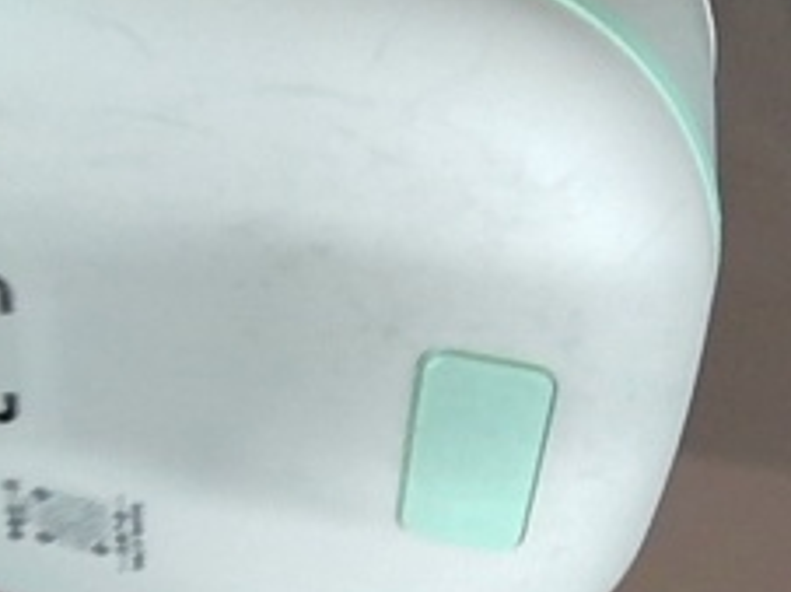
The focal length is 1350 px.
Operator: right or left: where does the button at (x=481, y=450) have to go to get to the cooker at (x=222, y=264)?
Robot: Left
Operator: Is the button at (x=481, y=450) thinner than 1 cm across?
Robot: No
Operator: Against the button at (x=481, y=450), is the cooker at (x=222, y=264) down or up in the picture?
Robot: Up
